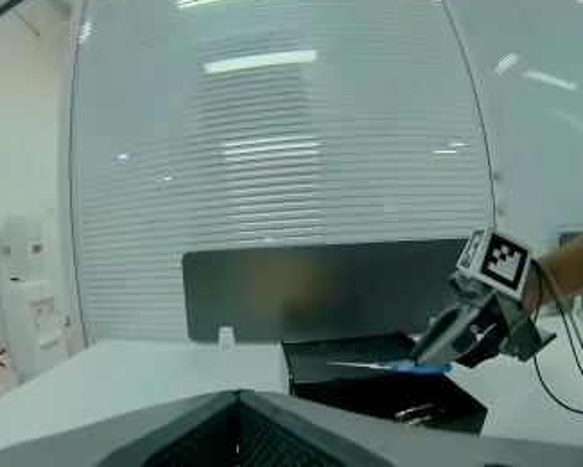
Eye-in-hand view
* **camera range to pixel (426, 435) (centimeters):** 6.7
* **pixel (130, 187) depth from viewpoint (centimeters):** 67.0
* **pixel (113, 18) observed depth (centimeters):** 68.8
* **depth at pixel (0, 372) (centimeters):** 72.4
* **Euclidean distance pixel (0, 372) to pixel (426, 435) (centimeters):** 166.2
